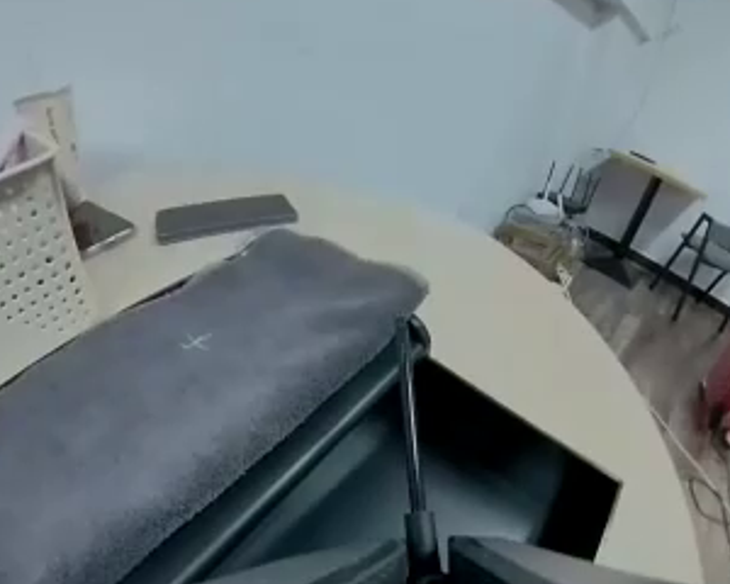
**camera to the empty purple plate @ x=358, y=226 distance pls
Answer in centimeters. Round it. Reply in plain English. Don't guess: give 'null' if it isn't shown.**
null

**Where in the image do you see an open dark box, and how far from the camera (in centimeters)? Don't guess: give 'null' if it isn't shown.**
x=512, y=458, 17 centimetres

